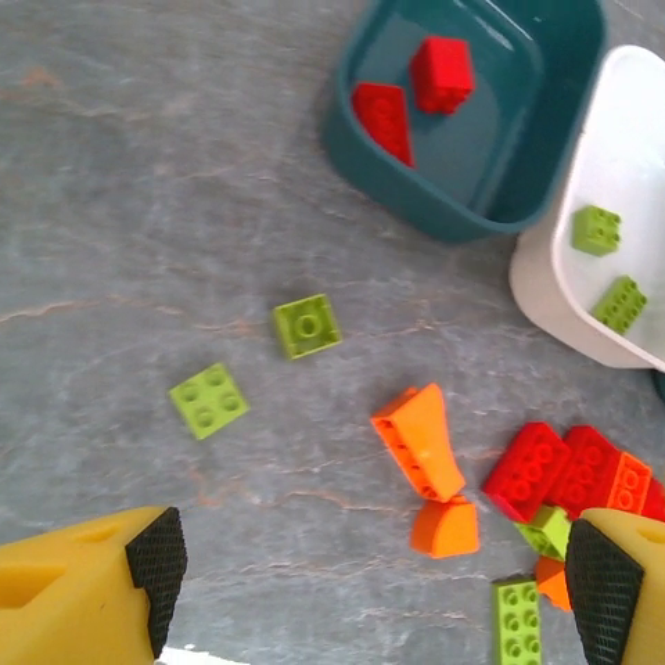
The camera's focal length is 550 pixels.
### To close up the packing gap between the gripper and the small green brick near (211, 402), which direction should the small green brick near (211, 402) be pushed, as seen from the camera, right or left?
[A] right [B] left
A

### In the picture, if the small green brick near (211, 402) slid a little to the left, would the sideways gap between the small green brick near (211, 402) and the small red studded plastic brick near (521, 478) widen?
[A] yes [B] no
A

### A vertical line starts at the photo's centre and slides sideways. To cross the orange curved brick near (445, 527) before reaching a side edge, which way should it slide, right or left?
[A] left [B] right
B

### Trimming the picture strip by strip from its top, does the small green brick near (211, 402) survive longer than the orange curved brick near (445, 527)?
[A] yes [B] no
B

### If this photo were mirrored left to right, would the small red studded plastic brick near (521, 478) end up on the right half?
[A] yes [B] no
B

